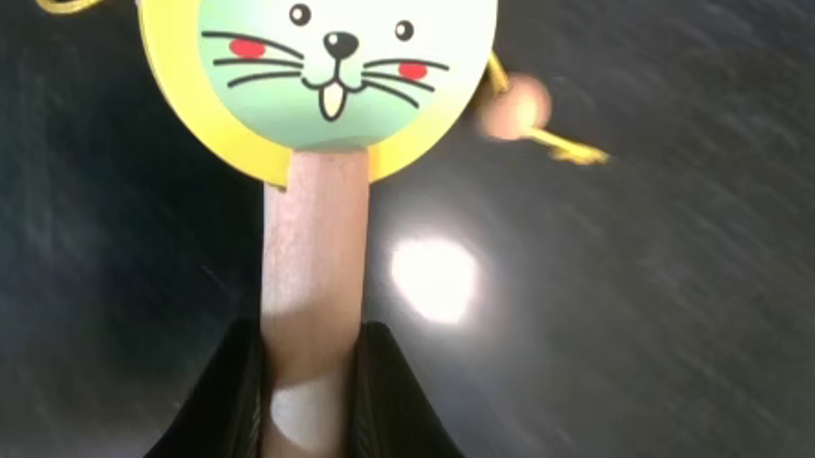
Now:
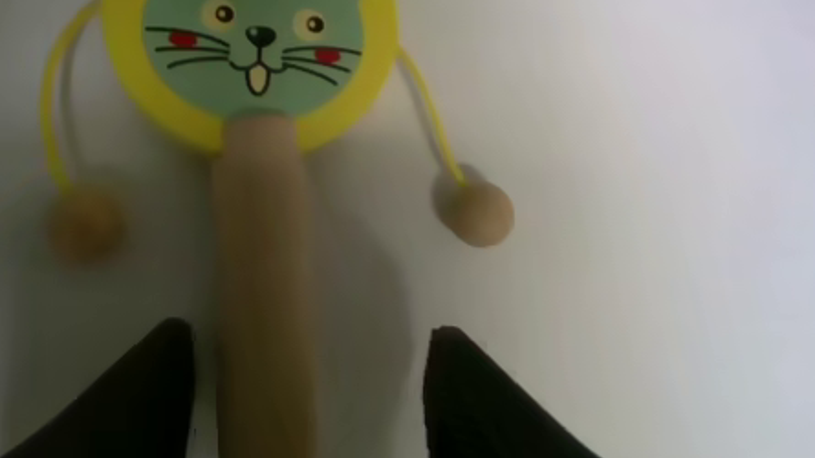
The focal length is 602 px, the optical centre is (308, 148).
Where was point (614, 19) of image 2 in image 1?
out of view
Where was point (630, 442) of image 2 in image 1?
out of view
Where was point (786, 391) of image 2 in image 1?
out of view
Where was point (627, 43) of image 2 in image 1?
out of view
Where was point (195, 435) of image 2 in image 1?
on the gripper
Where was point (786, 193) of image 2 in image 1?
out of view
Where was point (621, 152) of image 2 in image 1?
out of view
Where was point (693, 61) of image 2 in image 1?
out of view
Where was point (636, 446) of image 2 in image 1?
out of view
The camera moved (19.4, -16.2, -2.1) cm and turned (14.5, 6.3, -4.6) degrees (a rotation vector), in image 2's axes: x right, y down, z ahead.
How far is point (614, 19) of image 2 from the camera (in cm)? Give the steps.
In image 1: out of view, so can't triangulate
Depth by eye ≈ 11.2 cm
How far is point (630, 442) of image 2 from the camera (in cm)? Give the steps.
In image 1: out of view, so can't triangulate
Depth by eye ≈ 10.6 cm
